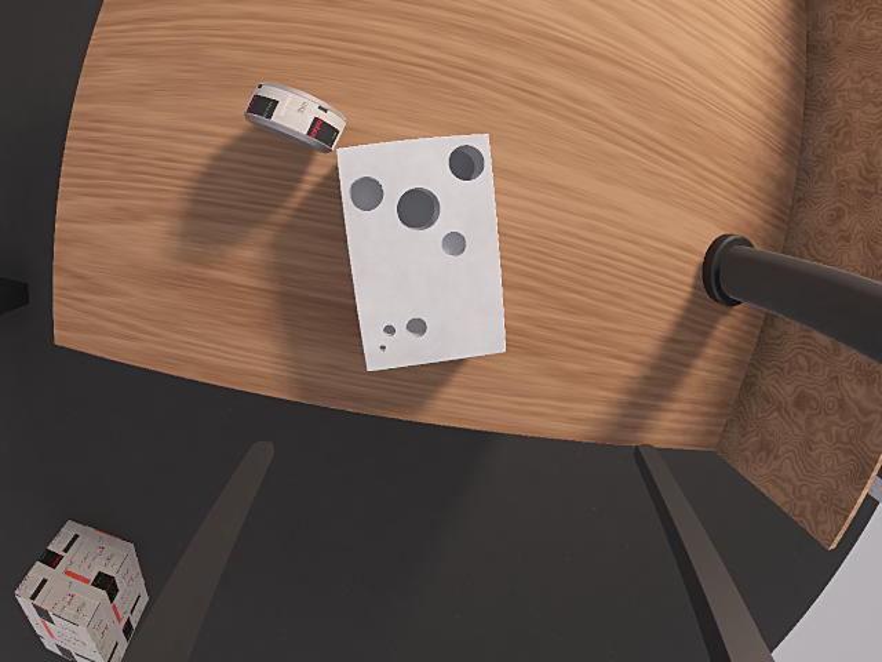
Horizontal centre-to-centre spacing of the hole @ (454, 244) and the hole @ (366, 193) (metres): 0.083
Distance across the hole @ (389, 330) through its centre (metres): 0.010
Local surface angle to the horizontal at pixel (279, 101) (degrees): 9
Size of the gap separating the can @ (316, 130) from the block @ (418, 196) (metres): 0.005
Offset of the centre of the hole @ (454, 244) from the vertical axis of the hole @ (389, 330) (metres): 0.091
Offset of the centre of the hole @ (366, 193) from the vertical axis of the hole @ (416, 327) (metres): 0.120
